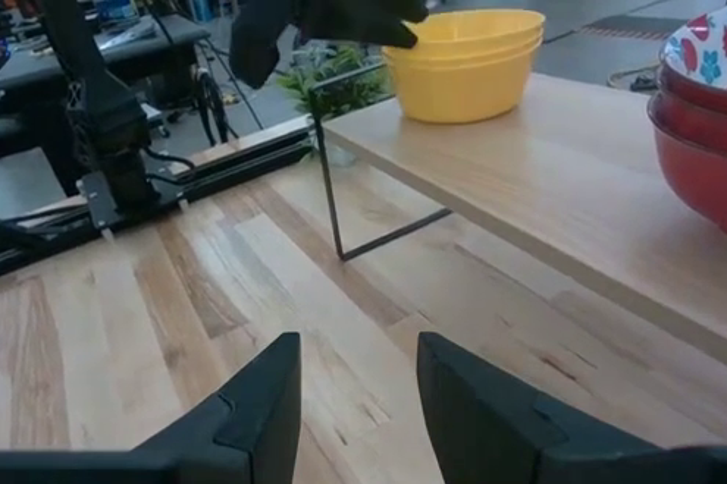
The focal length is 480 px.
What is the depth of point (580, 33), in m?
3.995
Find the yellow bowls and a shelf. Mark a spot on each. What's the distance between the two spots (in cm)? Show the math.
Yellow bowls: at (466, 60), depth ≈ 32.8 cm
Shelf: at (547, 163), depth ≈ 29.6 cm
Difference in the image plane ≈ 8.8 cm
Depth difference = 32.8 - 29.6 = 3.2 cm
Straight-line distance = √(difference in the image plane² + depth difference²) = √(8.8² + 3.2²) = 9.4 cm
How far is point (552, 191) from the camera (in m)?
0.271
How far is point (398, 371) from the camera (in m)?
0.373
